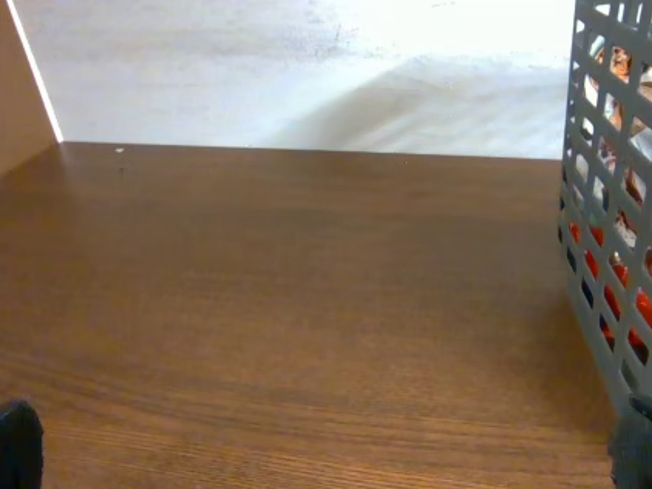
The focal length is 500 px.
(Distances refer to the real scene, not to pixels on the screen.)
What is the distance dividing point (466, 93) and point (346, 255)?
262 millimetres

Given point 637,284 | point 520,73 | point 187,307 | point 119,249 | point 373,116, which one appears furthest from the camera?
point 373,116

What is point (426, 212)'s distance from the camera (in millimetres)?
498

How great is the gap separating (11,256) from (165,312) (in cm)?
19.3

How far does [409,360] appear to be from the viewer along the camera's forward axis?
1.094ft

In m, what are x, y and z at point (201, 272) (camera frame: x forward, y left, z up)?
(0.440, 0.107, -0.024)

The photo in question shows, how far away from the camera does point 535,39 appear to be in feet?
1.699

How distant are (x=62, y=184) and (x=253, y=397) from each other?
0.431 m

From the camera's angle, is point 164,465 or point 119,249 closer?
point 164,465

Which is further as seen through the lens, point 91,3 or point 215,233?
point 91,3

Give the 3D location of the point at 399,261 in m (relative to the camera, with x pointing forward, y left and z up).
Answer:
(0.431, -0.065, -0.015)

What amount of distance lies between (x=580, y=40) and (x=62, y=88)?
650 millimetres

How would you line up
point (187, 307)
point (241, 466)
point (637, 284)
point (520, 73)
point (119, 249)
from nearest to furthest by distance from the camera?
point (637, 284), point (241, 466), point (187, 307), point (119, 249), point (520, 73)

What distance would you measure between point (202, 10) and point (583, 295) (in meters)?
0.510

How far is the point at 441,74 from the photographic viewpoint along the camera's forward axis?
22.15 inches

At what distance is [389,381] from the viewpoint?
31.9 cm

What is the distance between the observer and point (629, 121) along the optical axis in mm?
229

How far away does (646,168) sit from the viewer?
8.55 inches

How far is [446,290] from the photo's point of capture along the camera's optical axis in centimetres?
39.2

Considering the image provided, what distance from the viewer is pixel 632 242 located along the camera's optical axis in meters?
0.246

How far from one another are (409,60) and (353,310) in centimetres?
32.4

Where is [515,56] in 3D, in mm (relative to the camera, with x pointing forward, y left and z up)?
(532, -206, 204)
